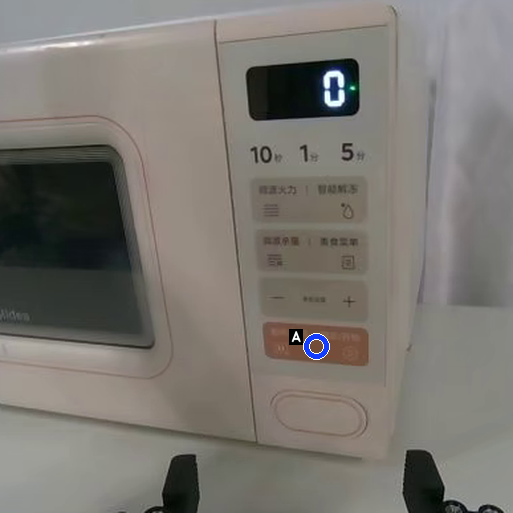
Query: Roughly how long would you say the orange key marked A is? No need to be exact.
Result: 2 inches
